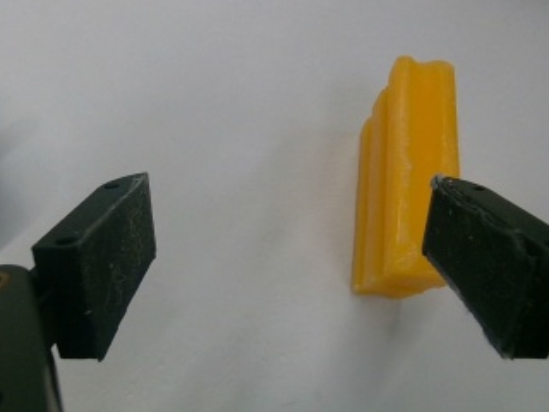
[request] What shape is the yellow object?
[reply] It is long and roughly rectangular, with stepped ridges along its side.
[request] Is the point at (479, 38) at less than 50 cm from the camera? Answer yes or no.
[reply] yes
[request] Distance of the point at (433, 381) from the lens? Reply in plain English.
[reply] Depth: 19.3 cm.
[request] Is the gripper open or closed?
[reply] The gripper is open, with a wide gap between its two fingers.
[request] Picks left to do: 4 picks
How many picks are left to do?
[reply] There are 4 picks left to do.
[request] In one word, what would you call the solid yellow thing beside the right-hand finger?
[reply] Block
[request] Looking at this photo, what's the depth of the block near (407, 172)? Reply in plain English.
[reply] I'd say 15.8 cm.
